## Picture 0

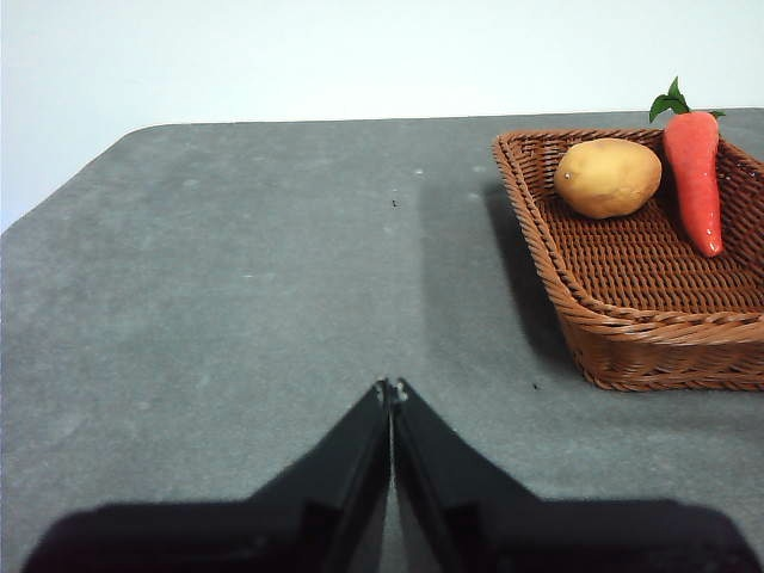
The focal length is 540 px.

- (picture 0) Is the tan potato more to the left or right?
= right
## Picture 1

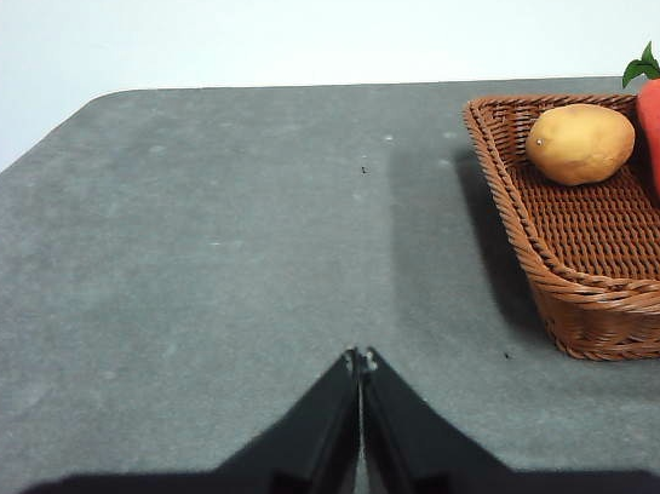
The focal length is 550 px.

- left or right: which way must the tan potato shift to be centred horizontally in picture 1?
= left
